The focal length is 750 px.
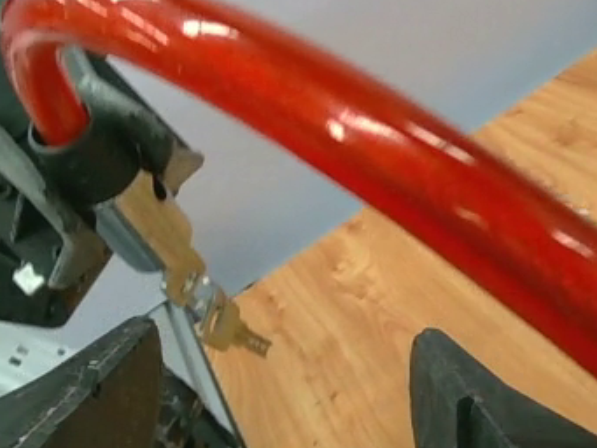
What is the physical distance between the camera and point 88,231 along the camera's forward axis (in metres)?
0.212

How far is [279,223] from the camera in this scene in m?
0.885

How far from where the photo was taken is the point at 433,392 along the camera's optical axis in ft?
0.371

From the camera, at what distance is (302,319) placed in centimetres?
74.2

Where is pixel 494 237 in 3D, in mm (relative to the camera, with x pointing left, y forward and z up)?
(-18, 70, -1)

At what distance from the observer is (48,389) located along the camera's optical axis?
0.104 m

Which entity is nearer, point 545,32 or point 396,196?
point 396,196

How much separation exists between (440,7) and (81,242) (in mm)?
705

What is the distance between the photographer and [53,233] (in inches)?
10.08

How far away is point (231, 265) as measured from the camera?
89.0 centimetres

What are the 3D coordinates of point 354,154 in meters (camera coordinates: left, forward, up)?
(-0.005, 0.073, 0.007)

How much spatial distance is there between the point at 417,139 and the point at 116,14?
0.128ft

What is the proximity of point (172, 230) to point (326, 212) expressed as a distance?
0.682 meters

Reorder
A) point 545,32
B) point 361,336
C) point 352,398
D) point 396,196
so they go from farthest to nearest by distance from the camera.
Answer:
point 545,32, point 361,336, point 352,398, point 396,196

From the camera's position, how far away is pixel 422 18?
0.838 meters

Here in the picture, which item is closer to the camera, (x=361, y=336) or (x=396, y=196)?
(x=396, y=196)

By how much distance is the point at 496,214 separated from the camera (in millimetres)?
70

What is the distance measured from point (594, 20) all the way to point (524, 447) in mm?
934

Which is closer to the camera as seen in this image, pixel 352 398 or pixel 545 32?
pixel 352 398

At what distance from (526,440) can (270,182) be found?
78.2cm

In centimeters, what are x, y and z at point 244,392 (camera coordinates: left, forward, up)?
(5.1, 70.4, -15.9)

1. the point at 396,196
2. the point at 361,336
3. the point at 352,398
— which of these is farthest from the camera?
the point at 361,336

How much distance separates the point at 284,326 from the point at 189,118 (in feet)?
0.793
